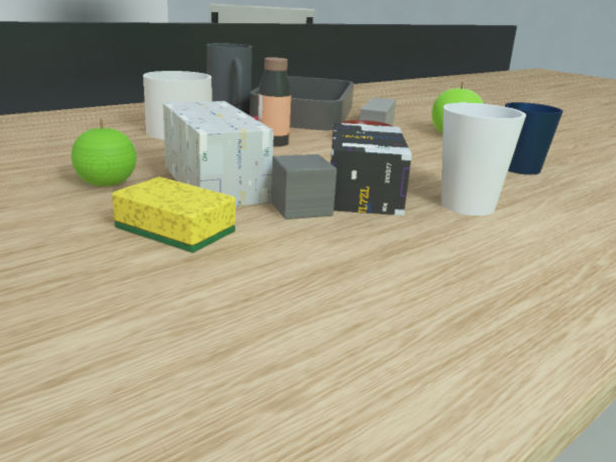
Comparing the point at x=384, y=204 with the mug seen at x=230, y=73, the object at greater depth is the mug seen at x=230, y=73.
By my estimate, the point at x=119, y=177 is 58.0 centimetres from the camera.
Along the camera's viewing axis, the cup seen at x=477, y=154 is 54.5 centimetres out.
Between the bottle seen at x=275, y=99 and the box seen at x=219, y=149, the nearer to the camera turns out to be the box.
Checking the point at x=225, y=197 against the point at x=526, y=170, the farther from the camera turns out to be the point at x=526, y=170.
The point at x=546, y=108 sits deeper in the scene than the point at x=239, y=132, by 19.8 centimetres.
The bottle seen at x=275, y=99 lies at a distance from the cup seen at x=477, y=154 of about 30.8 centimetres.
Seen from the camera, the point at x=269, y=101 lies at a depth of 75.6 centimetres.
